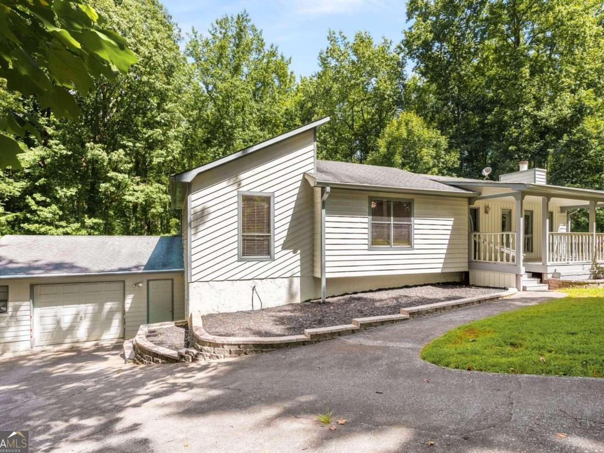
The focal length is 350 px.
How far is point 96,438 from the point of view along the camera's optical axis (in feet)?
12.5

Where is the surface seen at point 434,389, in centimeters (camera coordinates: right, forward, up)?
(168, 439, -206)

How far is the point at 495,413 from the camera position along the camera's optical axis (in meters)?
3.64

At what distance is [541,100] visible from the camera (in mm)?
21529

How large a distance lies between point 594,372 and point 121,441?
5.61 metres

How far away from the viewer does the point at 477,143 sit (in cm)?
2491

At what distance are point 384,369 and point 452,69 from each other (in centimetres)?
2784

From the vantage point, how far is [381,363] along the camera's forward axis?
5523mm

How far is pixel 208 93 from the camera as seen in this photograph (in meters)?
25.0

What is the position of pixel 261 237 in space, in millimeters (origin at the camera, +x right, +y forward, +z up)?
(-1154, 9837, -318)

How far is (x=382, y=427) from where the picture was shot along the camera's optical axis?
140 inches

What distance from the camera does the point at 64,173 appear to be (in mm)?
17934

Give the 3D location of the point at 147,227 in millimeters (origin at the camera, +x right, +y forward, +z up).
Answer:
(-10140, 22855, -67)

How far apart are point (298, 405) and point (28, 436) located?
3156mm

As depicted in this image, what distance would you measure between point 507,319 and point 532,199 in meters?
9.11

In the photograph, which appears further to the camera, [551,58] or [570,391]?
[551,58]

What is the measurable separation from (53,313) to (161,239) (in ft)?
15.4

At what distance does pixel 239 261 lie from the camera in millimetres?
9572

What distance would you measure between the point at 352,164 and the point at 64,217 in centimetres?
1511

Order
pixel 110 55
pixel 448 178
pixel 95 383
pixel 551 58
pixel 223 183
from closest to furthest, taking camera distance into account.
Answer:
pixel 110 55
pixel 95 383
pixel 223 183
pixel 448 178
pixel 551 58

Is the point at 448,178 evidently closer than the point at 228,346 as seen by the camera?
No

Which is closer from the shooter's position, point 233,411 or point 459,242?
point 233,411

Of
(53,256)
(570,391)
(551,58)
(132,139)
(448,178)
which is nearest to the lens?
(570,391)
